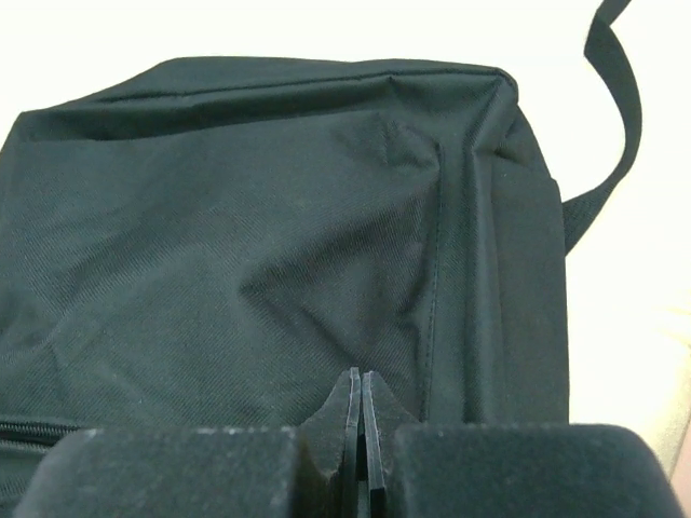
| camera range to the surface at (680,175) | 295 millimeters |
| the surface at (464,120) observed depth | 223 millimeters |
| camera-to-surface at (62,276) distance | 220 millimeters |
